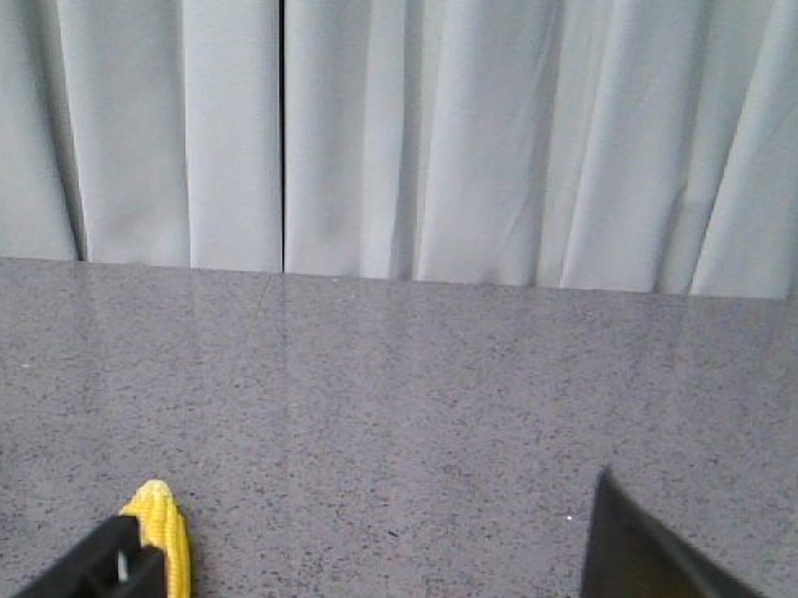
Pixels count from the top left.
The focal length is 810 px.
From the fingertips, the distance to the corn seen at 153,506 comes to 33 cm.
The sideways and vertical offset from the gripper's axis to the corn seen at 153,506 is 11 cm to the left and 16 cm down.
